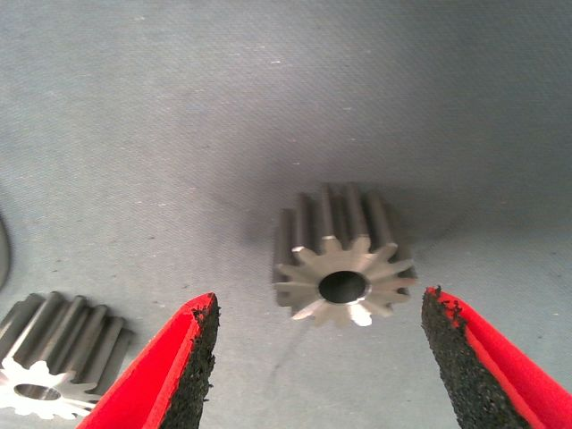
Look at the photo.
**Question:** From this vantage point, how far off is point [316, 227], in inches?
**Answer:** The camera is separated from point [316, 227] by 3.9 in.

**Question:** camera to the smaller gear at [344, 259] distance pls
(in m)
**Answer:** Measured from the camera, the smaller gear at [344, 259] is 0.092 m away.

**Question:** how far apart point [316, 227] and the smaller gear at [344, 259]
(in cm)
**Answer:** In the real scene, point [316, 227] and the smaller gear at [344, 259] are separated by 1.3 cm, point to point.

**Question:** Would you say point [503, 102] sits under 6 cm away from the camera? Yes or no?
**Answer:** No

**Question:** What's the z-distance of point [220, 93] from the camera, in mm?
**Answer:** Point [220, 93] is at a depth of 89 mm.

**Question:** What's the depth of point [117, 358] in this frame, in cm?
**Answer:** The camera is separated from point [117, 358] by 14.4 cm.

